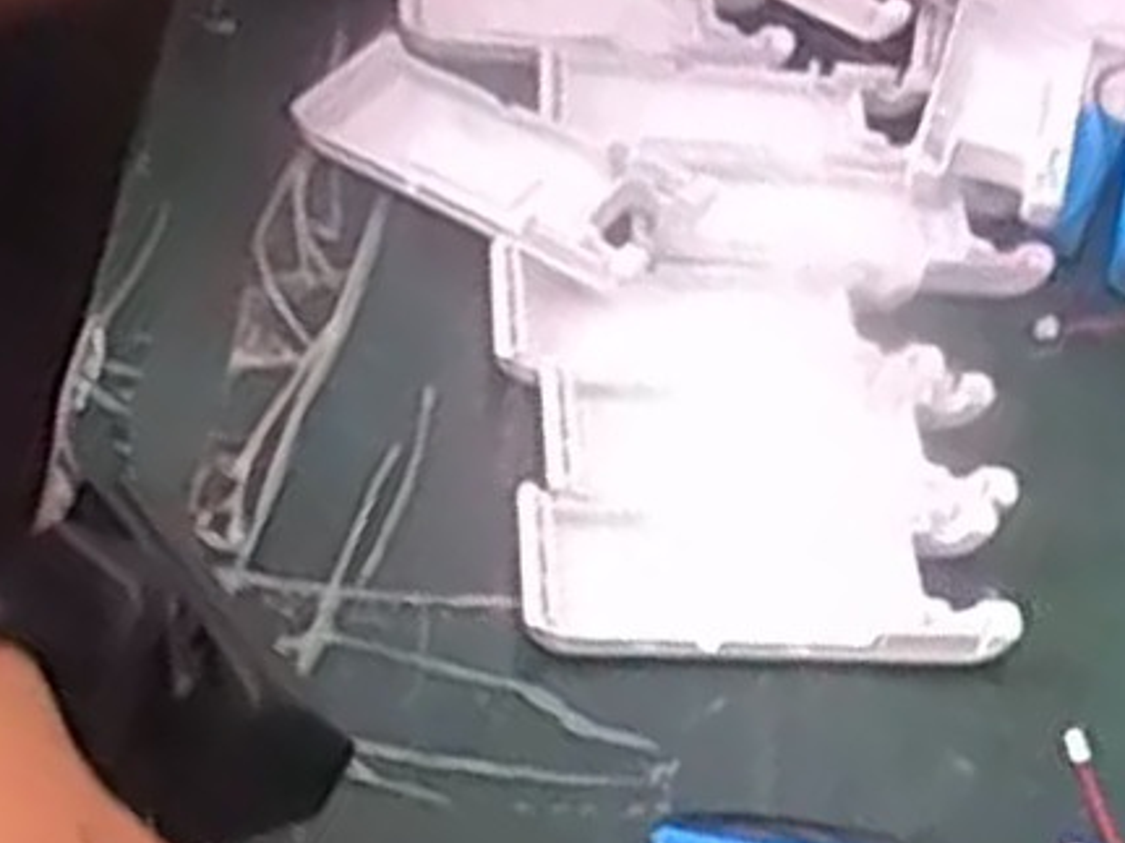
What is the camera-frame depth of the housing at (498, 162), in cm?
51.8
